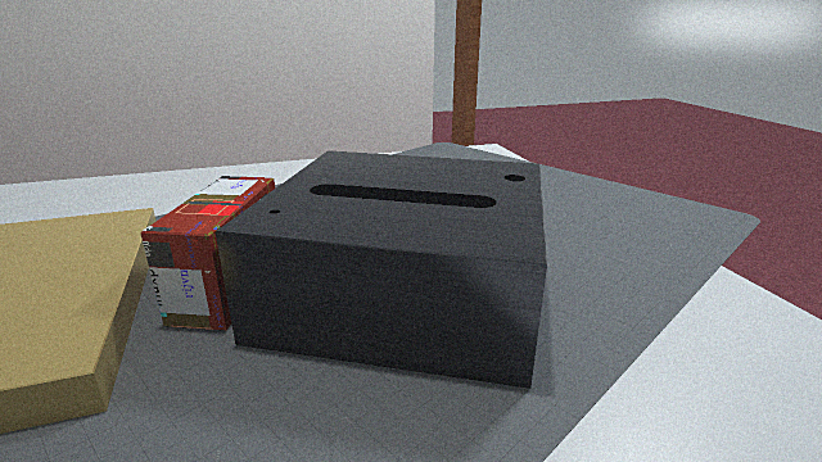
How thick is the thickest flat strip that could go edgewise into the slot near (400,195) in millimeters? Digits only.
16

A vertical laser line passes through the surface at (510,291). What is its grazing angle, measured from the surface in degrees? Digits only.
0

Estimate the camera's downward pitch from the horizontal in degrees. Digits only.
25

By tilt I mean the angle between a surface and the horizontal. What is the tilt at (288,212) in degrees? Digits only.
0

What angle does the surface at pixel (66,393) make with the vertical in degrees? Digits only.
0

